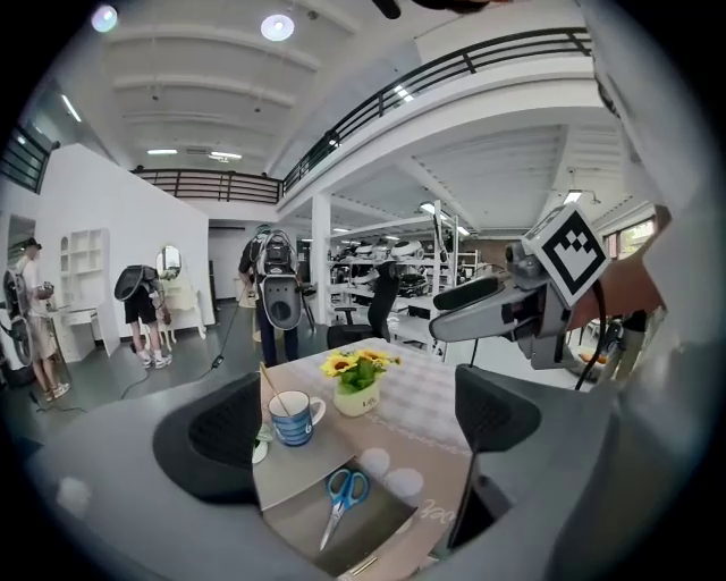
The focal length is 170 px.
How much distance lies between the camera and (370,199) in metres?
3.708

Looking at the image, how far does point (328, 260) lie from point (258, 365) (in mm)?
1917

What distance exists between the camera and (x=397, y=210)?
443.5cm

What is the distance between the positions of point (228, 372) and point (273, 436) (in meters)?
1.885

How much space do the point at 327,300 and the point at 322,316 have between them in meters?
0.304

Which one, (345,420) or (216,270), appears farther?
(216,270)

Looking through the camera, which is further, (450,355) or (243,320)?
(243,320)

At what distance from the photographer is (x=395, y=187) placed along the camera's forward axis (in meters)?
3.060

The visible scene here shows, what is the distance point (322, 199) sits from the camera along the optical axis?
2774 mm

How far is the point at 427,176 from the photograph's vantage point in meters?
2.331

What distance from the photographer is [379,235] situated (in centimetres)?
264.2

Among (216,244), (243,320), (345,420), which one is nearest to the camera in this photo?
(345,420)

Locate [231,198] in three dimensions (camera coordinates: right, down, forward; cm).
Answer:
(-343.2, -240.9, 352.1)

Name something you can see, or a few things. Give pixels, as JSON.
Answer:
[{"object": "open cardboard box", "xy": [297, 532]}]

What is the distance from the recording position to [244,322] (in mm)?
3028

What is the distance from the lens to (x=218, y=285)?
425.9 centimetres

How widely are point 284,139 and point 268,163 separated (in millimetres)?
1911

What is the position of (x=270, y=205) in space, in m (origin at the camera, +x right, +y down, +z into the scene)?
(-2.633, -2.391, 4.245)
